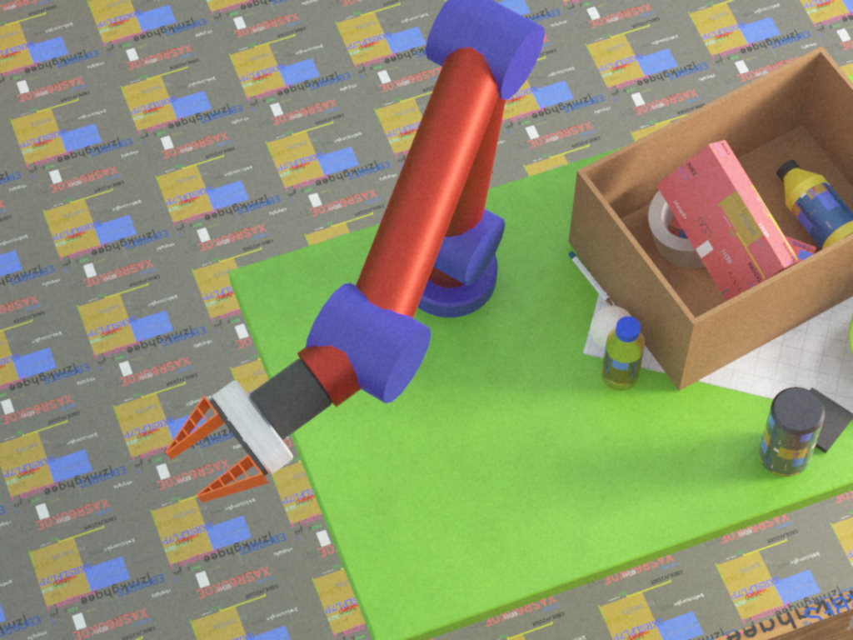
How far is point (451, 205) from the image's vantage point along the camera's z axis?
106.21 inches

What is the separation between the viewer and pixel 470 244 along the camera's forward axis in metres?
3.00

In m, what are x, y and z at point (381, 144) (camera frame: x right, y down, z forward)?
(-0.076, -0.301, 4.130)

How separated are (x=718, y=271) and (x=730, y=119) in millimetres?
234

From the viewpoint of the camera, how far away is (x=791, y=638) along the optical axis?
8.370 ft

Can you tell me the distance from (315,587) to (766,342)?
94.7 cm

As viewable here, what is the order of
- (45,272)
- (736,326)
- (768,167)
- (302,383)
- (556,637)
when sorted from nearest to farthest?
(302,383) → (736,326) → (768,167) → (556,637) → (45,272)

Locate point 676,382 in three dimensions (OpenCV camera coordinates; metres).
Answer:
(0.318, 0.079, 3.062)

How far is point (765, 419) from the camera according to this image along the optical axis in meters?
3.05

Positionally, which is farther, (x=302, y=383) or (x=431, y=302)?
(x=431, y=302)

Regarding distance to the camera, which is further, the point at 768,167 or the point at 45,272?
the point at 45,272

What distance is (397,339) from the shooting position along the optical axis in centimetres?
260.0

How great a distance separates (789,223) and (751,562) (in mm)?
751

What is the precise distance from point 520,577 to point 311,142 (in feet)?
4.53

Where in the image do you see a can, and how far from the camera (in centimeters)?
(790, 431), 290.8 centimeters

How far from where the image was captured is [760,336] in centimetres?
307.4

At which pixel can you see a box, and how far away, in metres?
(726, 220), 2.999 metres

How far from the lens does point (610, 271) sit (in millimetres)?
3091

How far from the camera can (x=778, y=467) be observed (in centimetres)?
298.9
